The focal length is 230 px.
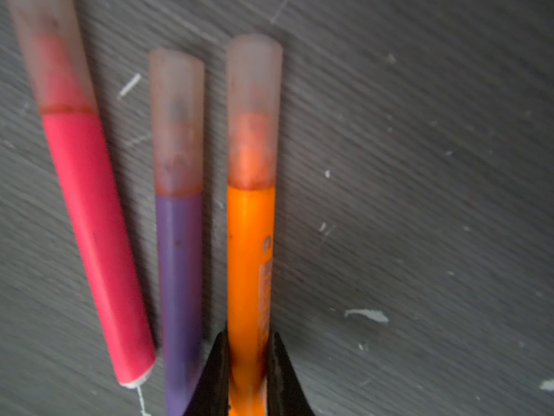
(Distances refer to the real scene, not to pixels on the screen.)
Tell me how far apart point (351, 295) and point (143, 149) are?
0.09 meters

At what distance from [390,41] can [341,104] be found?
1.9 centimetres

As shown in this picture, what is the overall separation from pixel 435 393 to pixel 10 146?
0.19 meters

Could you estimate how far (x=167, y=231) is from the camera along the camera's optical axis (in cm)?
7.0

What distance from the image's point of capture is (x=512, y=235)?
0.09 metres

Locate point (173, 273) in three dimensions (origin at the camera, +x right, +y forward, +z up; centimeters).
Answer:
(-3.5, 7.4, -2.1)

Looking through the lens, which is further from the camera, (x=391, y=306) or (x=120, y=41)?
(x=391, y=306)

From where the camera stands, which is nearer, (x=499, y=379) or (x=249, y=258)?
(x=249, y=258)

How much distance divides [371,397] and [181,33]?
14.6cm

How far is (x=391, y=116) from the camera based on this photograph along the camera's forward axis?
75 millimetres

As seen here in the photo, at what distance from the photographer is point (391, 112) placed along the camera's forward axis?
0.245ft

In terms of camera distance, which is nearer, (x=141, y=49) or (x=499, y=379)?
(x=141, y=49)

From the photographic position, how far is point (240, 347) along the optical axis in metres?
0.08

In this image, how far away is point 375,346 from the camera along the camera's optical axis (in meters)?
0.10

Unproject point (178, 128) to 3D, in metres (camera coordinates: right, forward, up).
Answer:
(-0.028, 0.064, 0.021)

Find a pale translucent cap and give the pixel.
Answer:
(254, 107)

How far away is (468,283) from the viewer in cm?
9.0

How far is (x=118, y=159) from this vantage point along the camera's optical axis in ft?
0.25
